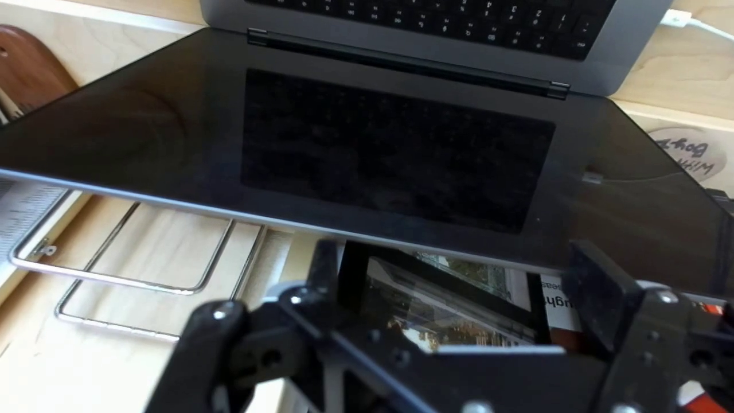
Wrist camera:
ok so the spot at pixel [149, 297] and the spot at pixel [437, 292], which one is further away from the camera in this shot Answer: The spot at pixel [149, 297] is more distant.
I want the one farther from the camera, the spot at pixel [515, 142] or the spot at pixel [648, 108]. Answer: The farther one is the spot at pixel [648, 108].
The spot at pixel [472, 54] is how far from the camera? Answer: 34.7 cm from the camera.
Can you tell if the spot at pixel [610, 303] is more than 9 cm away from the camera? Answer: Yes
